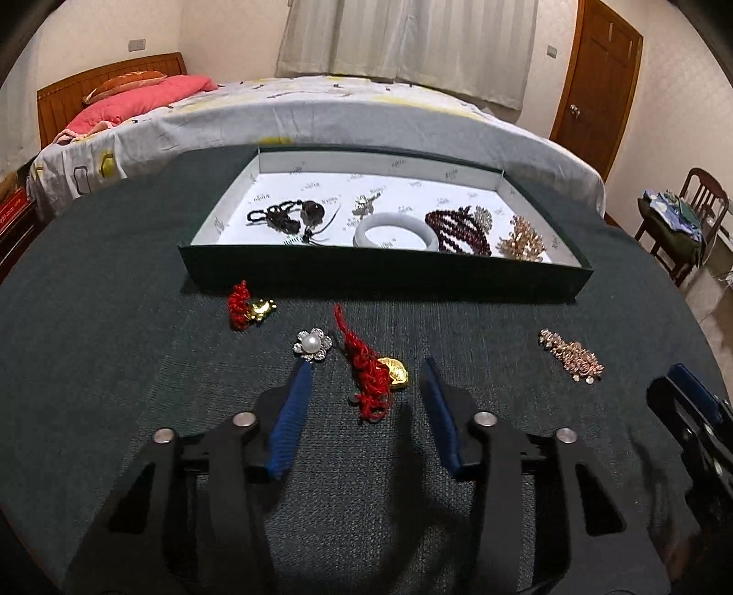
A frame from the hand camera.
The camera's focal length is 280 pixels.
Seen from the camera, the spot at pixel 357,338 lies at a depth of 0.15 meters.
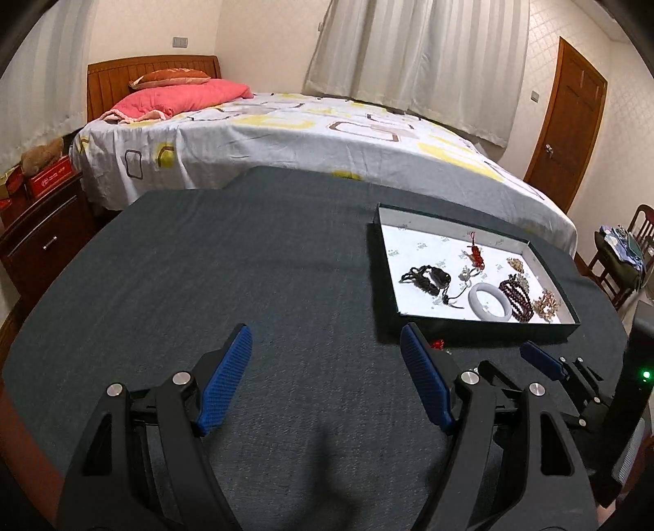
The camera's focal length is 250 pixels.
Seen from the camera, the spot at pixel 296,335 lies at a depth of 0.22 meters.
